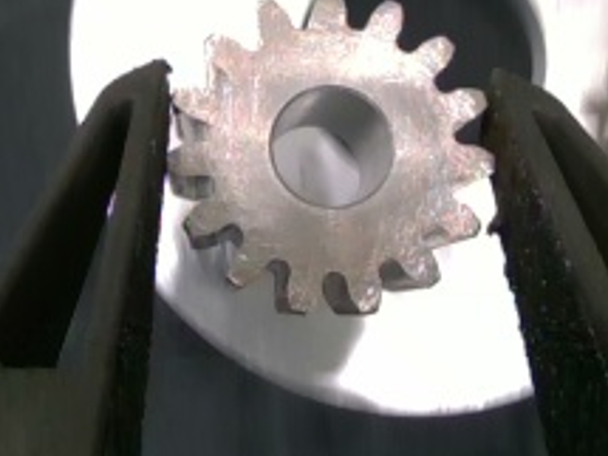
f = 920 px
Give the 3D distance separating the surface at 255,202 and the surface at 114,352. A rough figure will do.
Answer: 4 cm
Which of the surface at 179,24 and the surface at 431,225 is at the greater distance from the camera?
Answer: the surface at 179,24
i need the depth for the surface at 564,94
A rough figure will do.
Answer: 19 cm
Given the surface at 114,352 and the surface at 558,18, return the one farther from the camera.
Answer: the surface at 558,18
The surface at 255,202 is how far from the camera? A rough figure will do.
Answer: 11 cm
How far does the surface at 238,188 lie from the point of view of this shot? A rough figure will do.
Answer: 11 cm
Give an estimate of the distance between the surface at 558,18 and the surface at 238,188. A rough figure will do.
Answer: 10 cm
